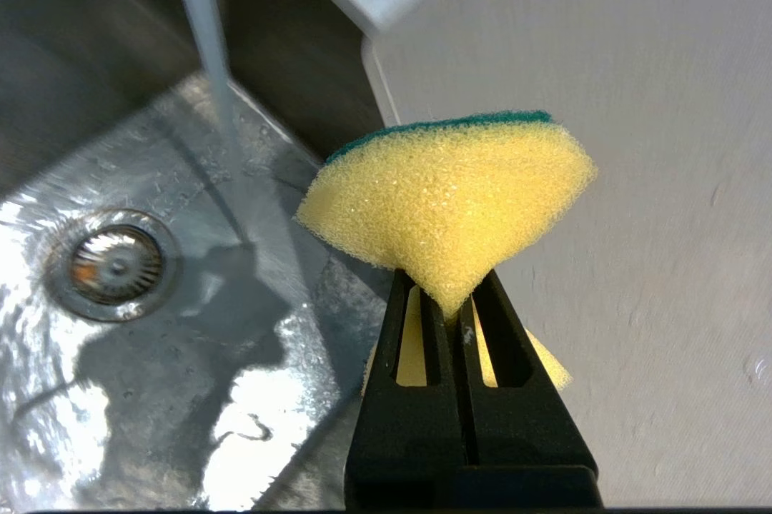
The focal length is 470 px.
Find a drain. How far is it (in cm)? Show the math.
Location: (112, 266)
Endpoints: (94, 318), (133, 211)
Size in pixels = √((133 - 94)² + (318 - 211)²) = 114 px
True size ≈ 10.6 cm
Depth = focal length · true size / size in pixels = 470 · 10.6 / 114 = 43.7 cm
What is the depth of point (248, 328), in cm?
46.6
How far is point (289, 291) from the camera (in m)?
0.493
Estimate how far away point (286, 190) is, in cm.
50.6
